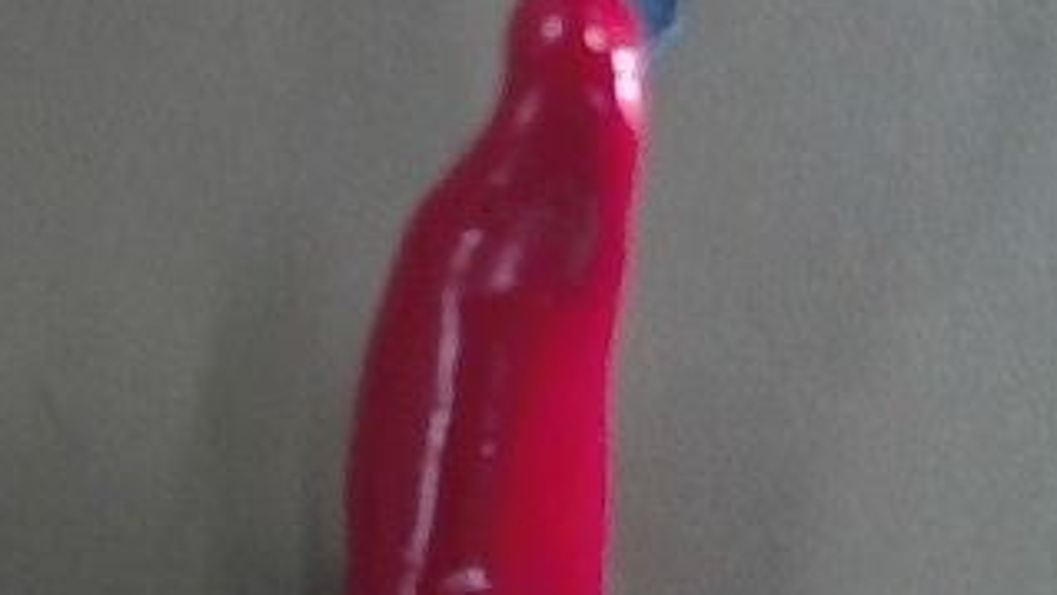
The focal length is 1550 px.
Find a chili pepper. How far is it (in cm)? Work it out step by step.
Location: (493, 560)
Edges: (348, 510), (610, 520)
Apparent size = sqrt((610 - 348)**2 + (520 - 510)**2) = 262 px
True size ~ 2.5 cm
Depth = focal length * true size / apparent size = 1550 * 2.5 / 262 = 14.8 cm
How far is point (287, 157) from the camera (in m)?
0.157
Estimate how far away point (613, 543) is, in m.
0.160
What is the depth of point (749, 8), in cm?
16.0
